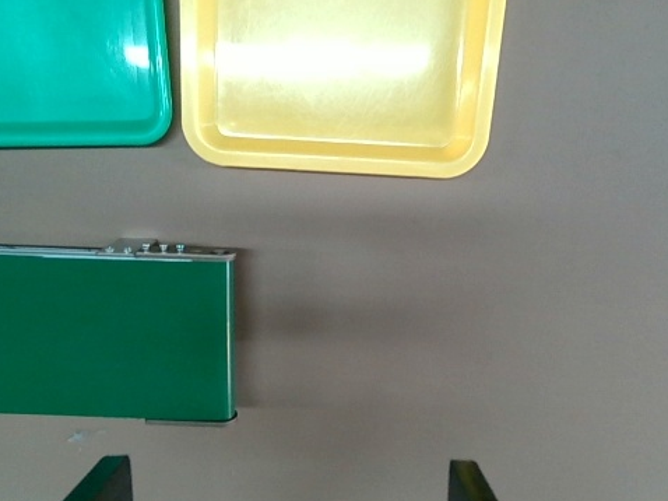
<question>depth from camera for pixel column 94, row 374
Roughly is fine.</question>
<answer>About 0.47 meters</answer>
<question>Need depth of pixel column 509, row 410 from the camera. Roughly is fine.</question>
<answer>About 0.56 meters</answer>
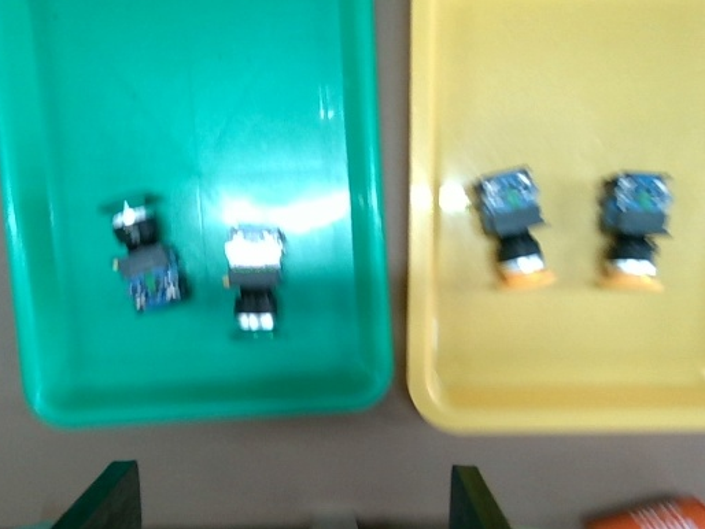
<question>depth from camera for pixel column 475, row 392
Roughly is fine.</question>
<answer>About 0.38 meters</answer>
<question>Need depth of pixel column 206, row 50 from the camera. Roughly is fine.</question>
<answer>About 0.37 meters</answer>
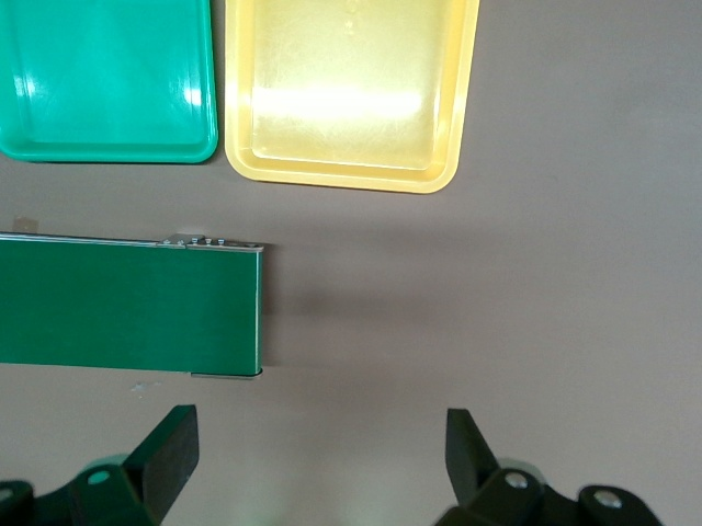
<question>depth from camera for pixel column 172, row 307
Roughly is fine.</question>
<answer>About 0.48 meters</answer>
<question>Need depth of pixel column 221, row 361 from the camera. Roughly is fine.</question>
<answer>About 0.49 meters</answer>
